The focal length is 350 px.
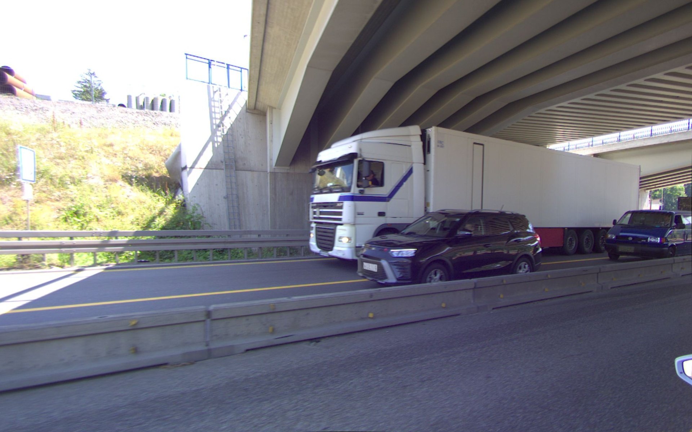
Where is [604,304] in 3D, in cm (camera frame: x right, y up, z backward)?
(446, -144, -619)

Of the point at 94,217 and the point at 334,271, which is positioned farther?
the point at 94,217

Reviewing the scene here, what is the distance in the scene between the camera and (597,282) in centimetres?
777

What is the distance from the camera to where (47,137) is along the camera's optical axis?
1518 centimetres

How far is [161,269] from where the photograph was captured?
29.1 ft

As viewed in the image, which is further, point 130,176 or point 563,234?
point 130,176

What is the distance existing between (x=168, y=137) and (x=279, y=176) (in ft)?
21.5

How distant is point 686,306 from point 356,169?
8.60 meters

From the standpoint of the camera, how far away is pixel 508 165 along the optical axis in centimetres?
1228

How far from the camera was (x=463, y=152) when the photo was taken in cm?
1113

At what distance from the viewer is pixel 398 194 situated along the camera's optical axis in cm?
988

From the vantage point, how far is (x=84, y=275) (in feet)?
25.8

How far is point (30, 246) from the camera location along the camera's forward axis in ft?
28.4

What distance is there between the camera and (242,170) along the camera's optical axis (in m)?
17.1

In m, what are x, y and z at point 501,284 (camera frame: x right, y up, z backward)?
(2.67, -1.11, -6.20)

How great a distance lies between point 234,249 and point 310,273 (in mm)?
5980

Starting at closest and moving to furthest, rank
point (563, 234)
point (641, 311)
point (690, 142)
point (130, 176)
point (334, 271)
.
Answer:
point (641, 311) → point (334, 271) → point (563, 234) → point (130, 176) → point (690, 142)

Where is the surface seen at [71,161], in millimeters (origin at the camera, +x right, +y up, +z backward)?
(-10833, 2141, -13846)

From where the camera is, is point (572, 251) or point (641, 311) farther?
point (572, 251)

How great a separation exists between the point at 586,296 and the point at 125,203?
599 inches

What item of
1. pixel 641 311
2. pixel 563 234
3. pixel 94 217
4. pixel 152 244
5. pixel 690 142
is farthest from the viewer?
pixel 690 142

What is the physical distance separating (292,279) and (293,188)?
410 inches

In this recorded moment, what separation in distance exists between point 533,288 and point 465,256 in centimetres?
136
